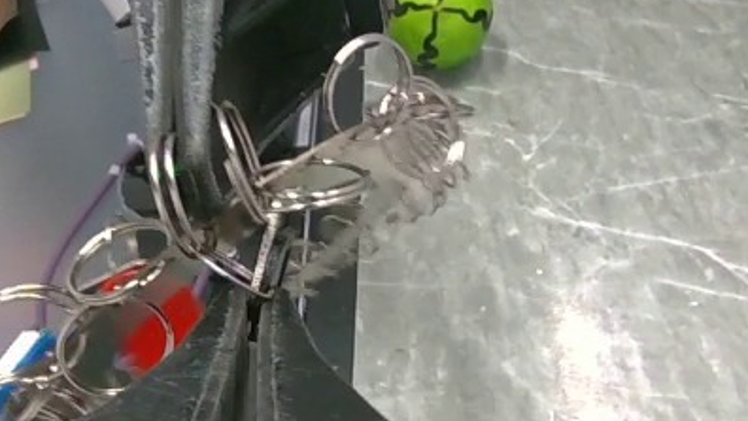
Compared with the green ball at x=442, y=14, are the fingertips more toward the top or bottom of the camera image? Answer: bottom
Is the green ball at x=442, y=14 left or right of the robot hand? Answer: right
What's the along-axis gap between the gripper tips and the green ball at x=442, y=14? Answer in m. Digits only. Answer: 0.370
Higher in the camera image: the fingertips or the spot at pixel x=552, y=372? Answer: the fingertips
